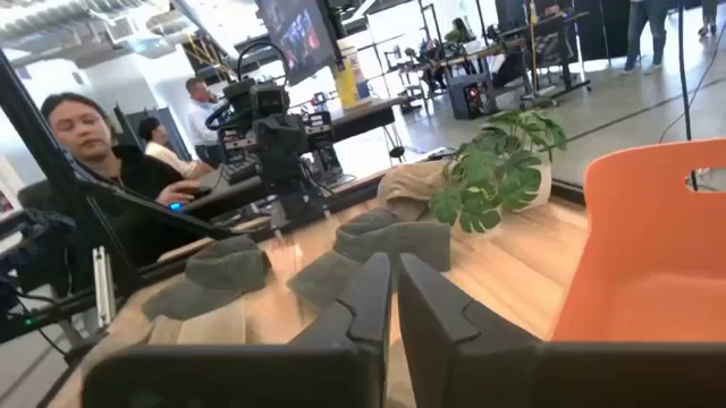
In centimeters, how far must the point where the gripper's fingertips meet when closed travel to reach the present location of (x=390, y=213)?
46.1

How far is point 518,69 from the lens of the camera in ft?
16.00

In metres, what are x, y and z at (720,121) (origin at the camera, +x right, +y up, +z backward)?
(2.490, 0.584, -2.517)

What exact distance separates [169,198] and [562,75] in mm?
5262

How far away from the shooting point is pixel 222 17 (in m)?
4.59

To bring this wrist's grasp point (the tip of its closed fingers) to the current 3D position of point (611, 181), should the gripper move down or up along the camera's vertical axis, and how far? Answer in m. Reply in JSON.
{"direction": "up", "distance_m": 0.039}

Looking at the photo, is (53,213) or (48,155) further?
(53,213)

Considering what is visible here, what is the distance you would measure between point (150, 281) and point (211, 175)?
621mm

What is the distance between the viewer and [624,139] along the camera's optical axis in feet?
9.17

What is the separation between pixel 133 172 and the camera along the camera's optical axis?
42.62 inches

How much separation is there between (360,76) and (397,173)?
0.70 m

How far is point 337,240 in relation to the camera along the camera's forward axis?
0.50 m

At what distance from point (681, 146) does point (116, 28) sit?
17.264 feet

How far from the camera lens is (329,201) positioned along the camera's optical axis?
0.79 metres

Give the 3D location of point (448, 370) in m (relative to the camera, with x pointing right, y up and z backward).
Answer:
(0.016, -0.030, -0.068)

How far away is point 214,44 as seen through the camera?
4.63 metres

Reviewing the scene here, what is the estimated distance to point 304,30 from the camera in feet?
3.74

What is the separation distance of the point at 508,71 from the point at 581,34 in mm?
961

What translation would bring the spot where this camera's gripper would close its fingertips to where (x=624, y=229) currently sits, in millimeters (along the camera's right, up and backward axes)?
(211, -1, -196)

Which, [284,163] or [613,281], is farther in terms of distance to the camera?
[284,163]

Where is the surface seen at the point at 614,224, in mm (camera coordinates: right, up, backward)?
(213, -16, -305)

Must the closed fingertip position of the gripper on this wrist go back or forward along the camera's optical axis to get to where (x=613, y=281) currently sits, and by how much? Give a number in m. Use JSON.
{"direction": "forward", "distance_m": 0.200}

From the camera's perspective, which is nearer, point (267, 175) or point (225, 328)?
point (225, 328)

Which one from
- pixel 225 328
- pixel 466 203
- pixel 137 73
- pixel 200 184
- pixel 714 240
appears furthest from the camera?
pixel 137 73

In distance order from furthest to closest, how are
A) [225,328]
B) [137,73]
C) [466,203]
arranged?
[137,73], [466,203], [225,328]

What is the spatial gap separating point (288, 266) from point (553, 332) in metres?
0.45

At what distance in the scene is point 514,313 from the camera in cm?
34.2
